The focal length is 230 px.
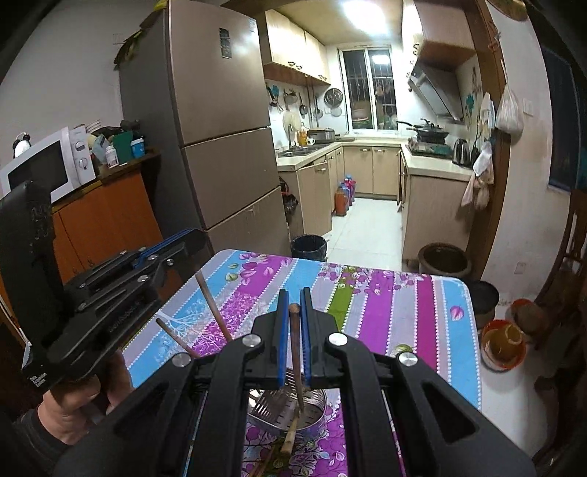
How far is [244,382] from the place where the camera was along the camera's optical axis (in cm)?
6.5

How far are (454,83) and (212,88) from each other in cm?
189.5

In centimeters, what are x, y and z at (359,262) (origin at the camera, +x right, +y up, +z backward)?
(53.4, -16.0, -180.2)

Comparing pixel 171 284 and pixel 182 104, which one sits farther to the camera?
pixel 171 284

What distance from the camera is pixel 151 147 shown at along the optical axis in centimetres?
77.1

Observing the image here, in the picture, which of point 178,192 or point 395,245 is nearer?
point 178,192

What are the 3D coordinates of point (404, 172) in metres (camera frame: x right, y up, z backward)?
(0.900, 0.575, -1.618)

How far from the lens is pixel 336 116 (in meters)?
2.894

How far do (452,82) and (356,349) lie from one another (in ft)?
7.263

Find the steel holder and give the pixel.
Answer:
[312, 418]

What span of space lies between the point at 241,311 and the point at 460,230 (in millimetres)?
1536

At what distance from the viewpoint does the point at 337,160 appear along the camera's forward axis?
253.0 cm

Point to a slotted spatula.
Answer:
(270, 404)

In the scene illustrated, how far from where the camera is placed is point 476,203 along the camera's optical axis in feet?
3.177

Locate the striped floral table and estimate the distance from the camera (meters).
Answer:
[385, 305], 0.461 meters

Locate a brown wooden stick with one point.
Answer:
(294, 330)

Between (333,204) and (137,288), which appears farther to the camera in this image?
(333,204)

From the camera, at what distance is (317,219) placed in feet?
6.503

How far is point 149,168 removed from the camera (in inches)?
34.85

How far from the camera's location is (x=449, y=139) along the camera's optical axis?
5.234 ft

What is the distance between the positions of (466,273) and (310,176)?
4.375 feet
